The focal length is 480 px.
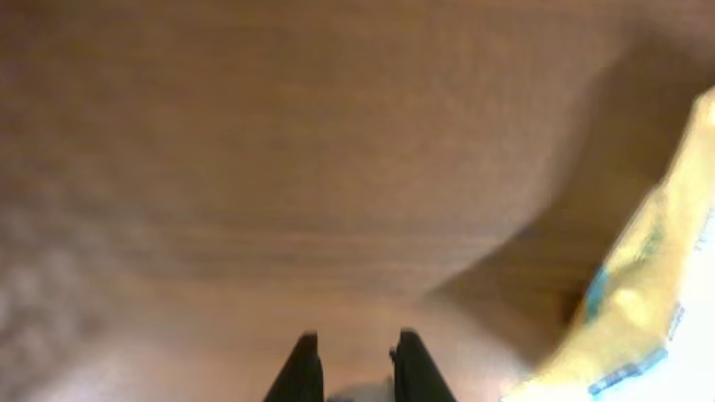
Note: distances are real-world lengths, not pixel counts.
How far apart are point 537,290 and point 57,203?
0.295 m

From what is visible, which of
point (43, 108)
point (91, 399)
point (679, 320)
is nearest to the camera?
point (679, 320)

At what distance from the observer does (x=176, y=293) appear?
0.975 ft

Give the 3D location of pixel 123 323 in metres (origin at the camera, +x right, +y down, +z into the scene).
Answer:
(-0.148, 0.078, 0.303)

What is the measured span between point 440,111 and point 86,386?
0.940 feet

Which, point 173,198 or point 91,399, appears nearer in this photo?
point 173,198

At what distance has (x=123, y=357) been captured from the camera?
30.8cm

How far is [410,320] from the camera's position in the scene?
0.298m

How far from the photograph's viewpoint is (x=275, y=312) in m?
0.299

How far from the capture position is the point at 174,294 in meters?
0.297

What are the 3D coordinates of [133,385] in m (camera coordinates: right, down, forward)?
(-0.146, 0.120, 0.313)

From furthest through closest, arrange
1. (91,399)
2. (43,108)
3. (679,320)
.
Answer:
(91,399), (43,108), (679,320)

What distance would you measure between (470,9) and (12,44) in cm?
25.5

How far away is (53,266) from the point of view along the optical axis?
11.61 inches

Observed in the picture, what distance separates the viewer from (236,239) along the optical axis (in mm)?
288

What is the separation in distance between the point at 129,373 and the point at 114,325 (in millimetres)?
35

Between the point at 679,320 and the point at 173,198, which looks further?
the point at 173,198

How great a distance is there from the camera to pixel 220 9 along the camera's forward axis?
25.8cm

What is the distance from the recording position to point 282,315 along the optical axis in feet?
0.980

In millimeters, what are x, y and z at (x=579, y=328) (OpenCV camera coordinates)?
(129, 74, 274)

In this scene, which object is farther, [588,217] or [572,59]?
[588,217]

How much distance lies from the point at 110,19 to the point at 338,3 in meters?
0.126

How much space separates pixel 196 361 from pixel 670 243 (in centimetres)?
29.0
